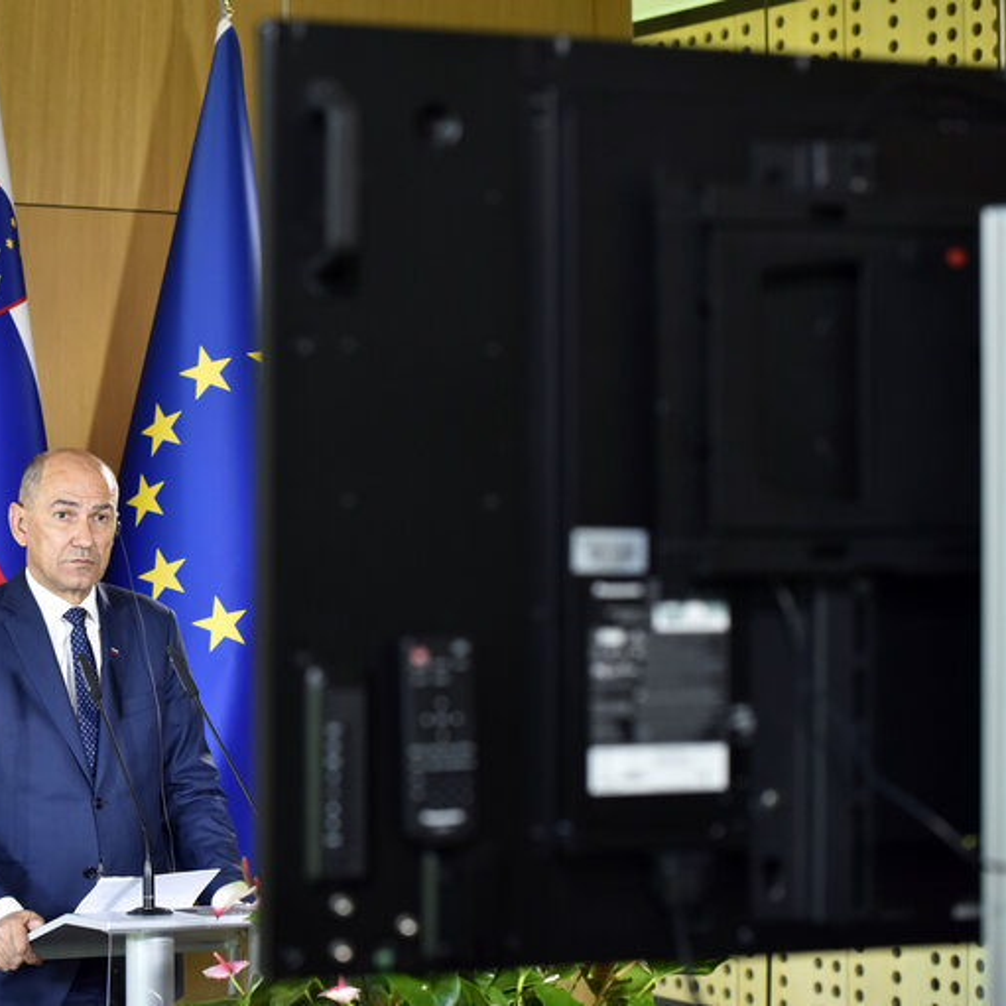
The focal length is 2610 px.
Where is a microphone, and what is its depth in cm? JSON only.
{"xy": [132, 794], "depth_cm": 398.3}
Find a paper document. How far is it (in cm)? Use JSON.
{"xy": [134, 892], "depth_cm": 411.2}
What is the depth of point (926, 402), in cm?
265.3
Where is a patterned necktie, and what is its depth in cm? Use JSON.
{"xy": [81, 682], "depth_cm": 466.1}
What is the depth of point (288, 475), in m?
2.567
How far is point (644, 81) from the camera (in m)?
2.633
